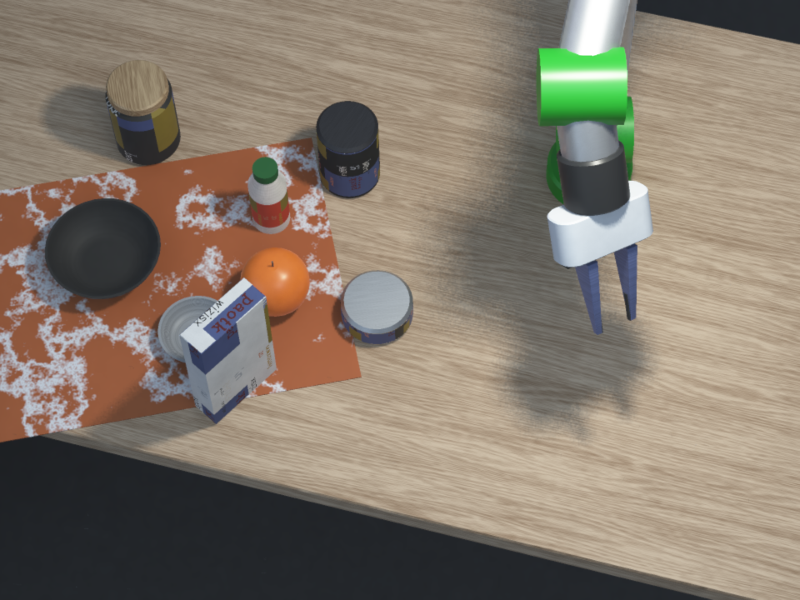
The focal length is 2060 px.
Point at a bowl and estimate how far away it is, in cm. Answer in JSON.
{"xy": [102, 248], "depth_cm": 247.8}
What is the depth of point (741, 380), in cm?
239.0
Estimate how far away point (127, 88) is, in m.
2.447
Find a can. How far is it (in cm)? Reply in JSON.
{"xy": [348, 149], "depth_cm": 241.9}
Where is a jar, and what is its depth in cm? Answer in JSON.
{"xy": [142, 112], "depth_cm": 243.9}
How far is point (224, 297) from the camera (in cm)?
224.5
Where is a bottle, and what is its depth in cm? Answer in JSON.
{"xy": [268, 197], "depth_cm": 241.8}
